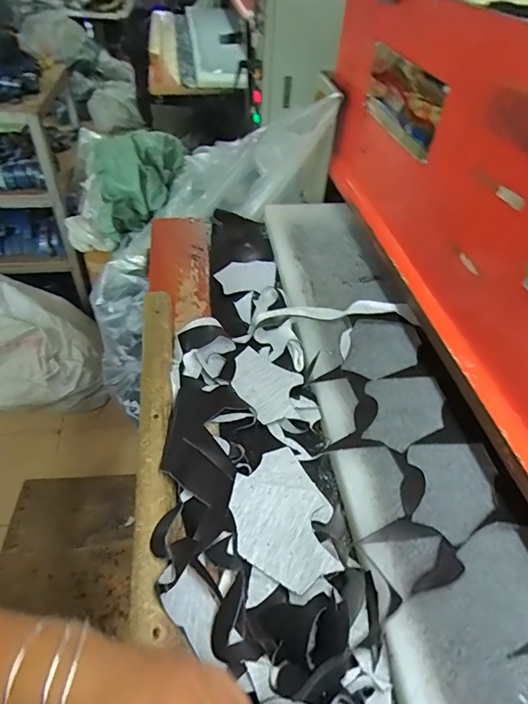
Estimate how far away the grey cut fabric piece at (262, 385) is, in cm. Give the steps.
Opposite edges: (238, 355), (291, 409)
Physical size ≈ 11.1 cm
Size in pixels = √((291 − 238)² + (409 − 355)²) = 76 px
Focal length ≈ 440 px
Distance = focal length × physical size ÷ size in pixels = 440 × 11.1 ÷ 76 = 64.3 cm
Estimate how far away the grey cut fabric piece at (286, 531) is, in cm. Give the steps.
Opposite edges: (238, 474), (317, 580)
Physical size ≈ 15.0 cm
Size in pixels = √((317 − 238)² + (580 − 474)²) = 132 px
Distance = focal length × physical size ÷ size in pixels = 440 × 15.0 ÷ 132 = 50.0 cm
